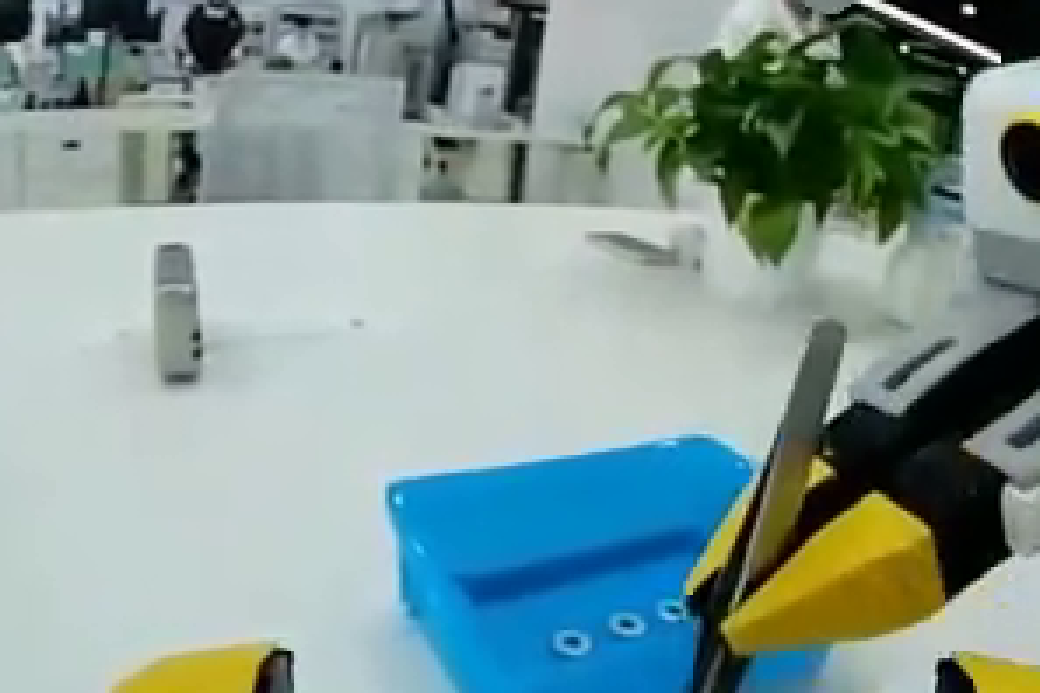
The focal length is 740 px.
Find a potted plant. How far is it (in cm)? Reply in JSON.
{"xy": [793, 134], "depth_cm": 69.6}
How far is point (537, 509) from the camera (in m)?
0.312
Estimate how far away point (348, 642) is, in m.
0.255
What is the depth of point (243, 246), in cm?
78.0
